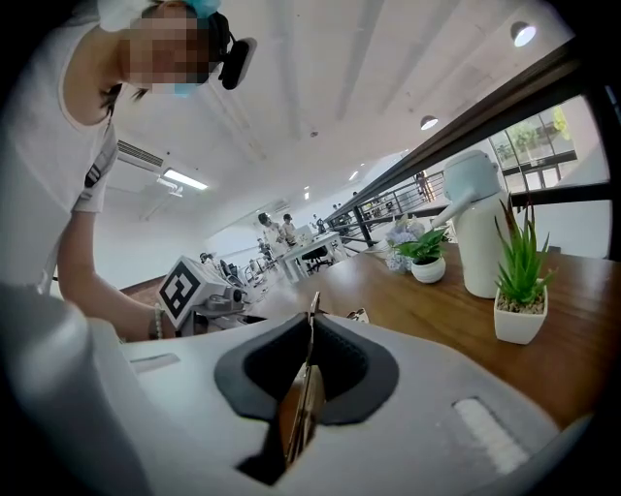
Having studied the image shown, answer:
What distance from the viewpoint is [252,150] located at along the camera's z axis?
307.8cm

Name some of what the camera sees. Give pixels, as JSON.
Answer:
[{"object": "thin metal handle", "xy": [312, 312]}]

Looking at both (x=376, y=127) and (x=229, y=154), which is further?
(x=376, y=127)

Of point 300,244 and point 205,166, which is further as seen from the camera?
point 205,166

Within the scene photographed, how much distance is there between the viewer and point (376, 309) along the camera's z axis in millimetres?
242

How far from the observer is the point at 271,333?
7.5 cm

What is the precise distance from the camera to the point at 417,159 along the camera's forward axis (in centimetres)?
38.9

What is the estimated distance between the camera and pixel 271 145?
11.017 ft

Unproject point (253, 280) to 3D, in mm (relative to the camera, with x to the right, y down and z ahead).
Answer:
(-1931, 1240, 4873)

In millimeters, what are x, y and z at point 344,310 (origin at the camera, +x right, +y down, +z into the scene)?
(75, 137, 287)

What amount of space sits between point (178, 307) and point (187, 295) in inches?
0.80

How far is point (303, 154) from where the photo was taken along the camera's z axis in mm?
3605

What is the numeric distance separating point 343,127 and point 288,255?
3903mm

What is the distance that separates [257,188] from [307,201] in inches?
59.35

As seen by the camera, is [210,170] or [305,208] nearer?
[210,170]

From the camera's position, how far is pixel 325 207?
4.459 metres

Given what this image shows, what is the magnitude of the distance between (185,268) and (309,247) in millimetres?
1705

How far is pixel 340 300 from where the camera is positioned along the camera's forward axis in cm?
33.7
